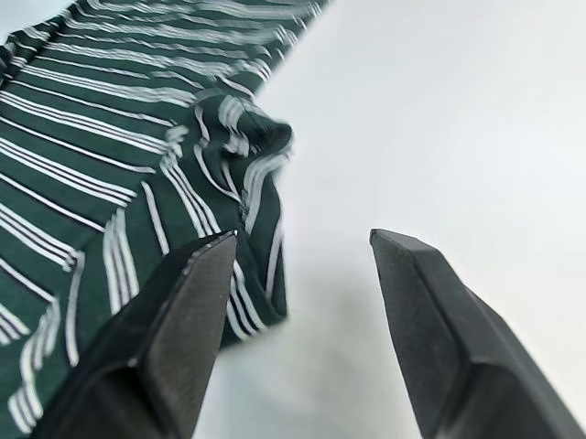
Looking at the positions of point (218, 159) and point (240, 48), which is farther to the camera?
point (240, 48)

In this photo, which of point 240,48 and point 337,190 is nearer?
point 337,190

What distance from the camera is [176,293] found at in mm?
61

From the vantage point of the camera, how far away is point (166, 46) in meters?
0.25

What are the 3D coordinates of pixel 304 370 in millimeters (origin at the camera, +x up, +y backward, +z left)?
(-52, -105, -3)

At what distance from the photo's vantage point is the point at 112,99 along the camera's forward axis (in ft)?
0.74

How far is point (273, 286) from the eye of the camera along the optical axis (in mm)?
123

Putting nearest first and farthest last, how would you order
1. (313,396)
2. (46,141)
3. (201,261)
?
1. (201,261)
2. (313,396)
3. (46,141)

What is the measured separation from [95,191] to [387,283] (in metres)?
0.19

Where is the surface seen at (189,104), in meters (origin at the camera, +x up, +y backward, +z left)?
(0.090, -0.196, 0.075)

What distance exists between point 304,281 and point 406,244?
5.6cm

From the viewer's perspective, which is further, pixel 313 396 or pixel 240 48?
pixel 240 48

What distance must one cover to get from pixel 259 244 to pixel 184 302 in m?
0.07

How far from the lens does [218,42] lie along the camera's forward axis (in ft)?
0.77

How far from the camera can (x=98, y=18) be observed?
31.3cm

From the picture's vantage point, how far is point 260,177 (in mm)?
150

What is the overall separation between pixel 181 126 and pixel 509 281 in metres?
0.20

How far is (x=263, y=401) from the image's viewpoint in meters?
0.10

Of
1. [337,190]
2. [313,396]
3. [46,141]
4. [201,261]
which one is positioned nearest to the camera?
[201,261]

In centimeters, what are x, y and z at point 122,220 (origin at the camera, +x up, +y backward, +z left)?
(0.7, -15.8, 9.8)

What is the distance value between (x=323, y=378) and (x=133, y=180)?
0.16 metres

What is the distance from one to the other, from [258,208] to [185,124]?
3.55 inches

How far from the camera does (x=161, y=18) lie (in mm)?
277
